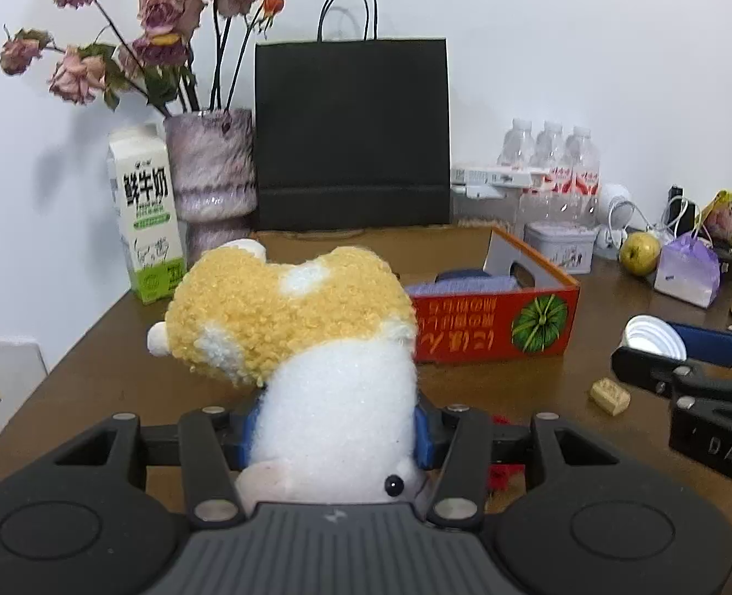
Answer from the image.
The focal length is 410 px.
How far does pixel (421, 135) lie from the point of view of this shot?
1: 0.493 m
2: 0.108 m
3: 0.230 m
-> 1
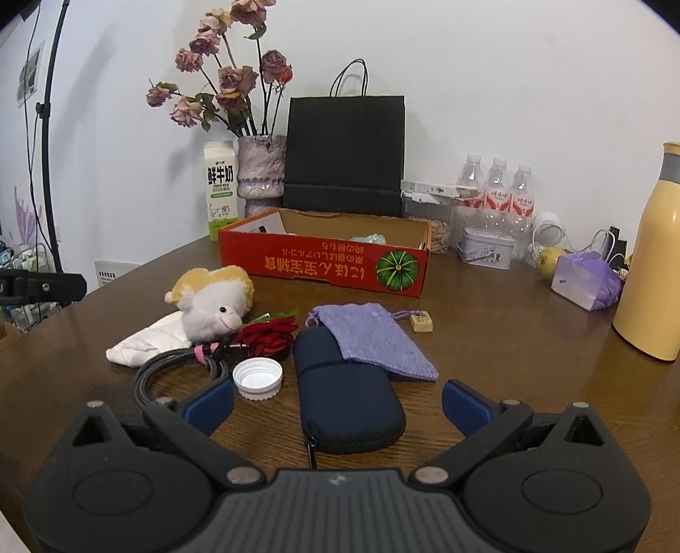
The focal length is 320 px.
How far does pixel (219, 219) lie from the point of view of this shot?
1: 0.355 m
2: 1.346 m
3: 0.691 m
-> 3
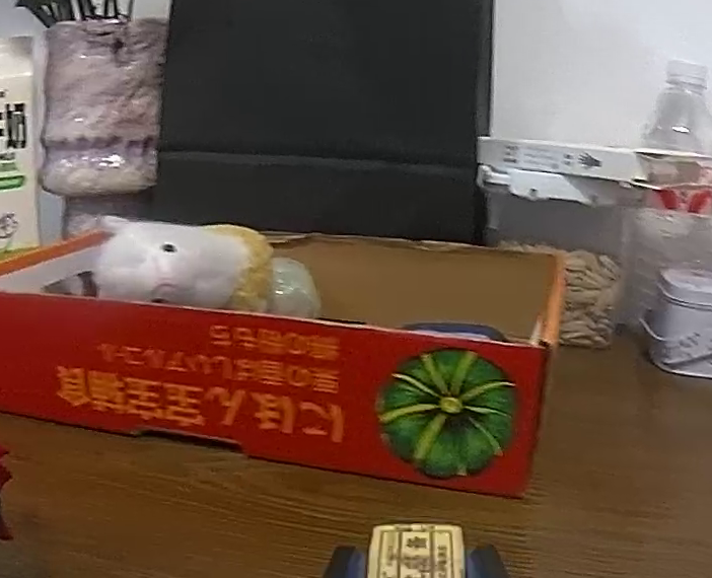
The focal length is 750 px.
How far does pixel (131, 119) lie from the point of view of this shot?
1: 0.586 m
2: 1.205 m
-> 1
